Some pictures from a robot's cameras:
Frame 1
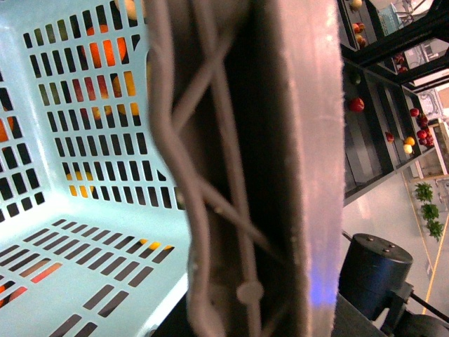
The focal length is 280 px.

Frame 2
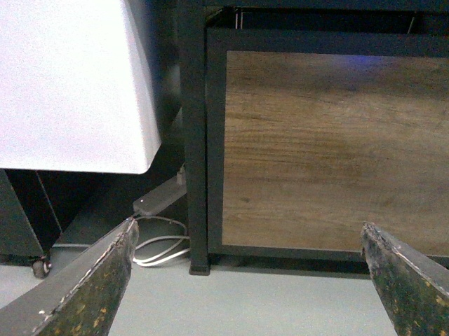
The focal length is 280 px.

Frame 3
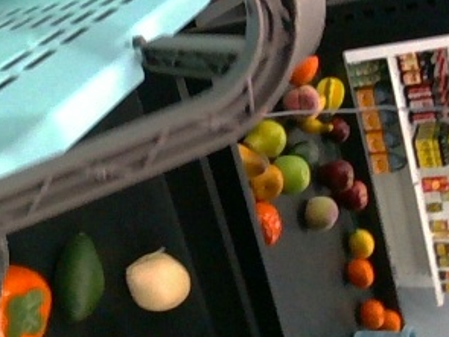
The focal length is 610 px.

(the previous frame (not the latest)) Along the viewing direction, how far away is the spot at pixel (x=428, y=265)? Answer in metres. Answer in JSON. {"estimate_m": 0.076}
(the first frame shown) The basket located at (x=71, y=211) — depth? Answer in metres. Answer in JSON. {"estimate_m": 0.307}
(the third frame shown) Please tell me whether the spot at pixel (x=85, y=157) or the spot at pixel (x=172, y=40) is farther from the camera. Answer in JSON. {"estimate": "spot at pixel (x=172, y=40)"}
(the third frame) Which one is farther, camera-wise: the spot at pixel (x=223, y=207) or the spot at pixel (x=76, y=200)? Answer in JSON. {"estimate": "spot at pixel (x=223, y=207)"}
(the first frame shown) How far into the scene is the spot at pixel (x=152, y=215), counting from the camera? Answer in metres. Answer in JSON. {"estimate_m": 0.286}
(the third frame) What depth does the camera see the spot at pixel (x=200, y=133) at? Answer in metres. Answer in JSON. {"estimate_m": 0.176}
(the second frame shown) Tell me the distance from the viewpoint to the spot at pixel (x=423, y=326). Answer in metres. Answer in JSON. {"estimate_m": 0.073}
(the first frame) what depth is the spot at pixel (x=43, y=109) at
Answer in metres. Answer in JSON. {"estimate_m": 0.281}
